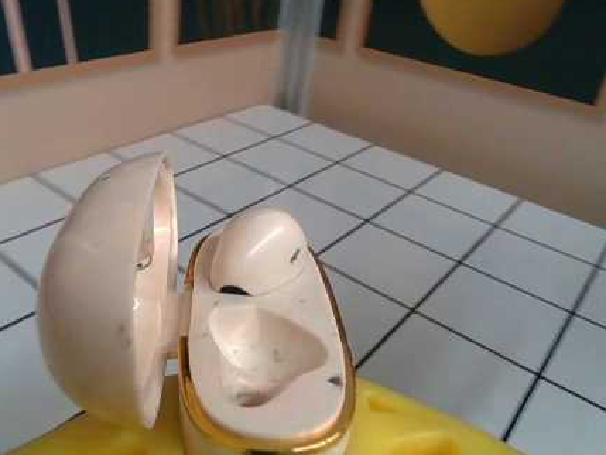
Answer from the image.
<question>Check whether point column 496, row 65 lies at a greater depth than point column 377, row 352.
A) Yes B) No</question>
<answer>A) Yes</answer>
<question>Does point column 119, row 79 fall at a range of less than 150 cm from the camera?
A) Yes B) No</question>
<answer>A) Yes</answer>
<question>whats closer to the camera point column 95, row 24 or point column 353, row 389
A) point column 353, row 389 B) point column 95, row 24</question>
<answer>A) point column 353, row 389</answer>
<question>Tell me how far into the scene point column 284, row 410 sits, measured from the camera.
A) 7 cm B) 14 cm</question>
<answer>A) 7 cm</answer>
<question>Work out how far point column 211, row 109 is from the camera's viewpoint.
A) 274 cm B) 146 cm C) 77 cm D) 517 cm</question>
<answer>C) 77 cm</answer>
<question>Roughly how far is point column 119, row 79 from point column 95, row 24 in the actual scene?
A) 14 cm B) 7 cm C) 4 cm D) 29 cm</question>
<answer>B) 7 cm</answer>
<question>distance point column 496, row 65 and point column 284, row 410
A) 22 cm B) 40 cm C) 73 cm D) 132 cm</question>
<answer>C) 73 cm</answer>
<question>Point column 377, row 352 from point column 211, row 109, distance?
A) 47 cm B) 97 cm</question>
<answer>A) 47 cm</answer>
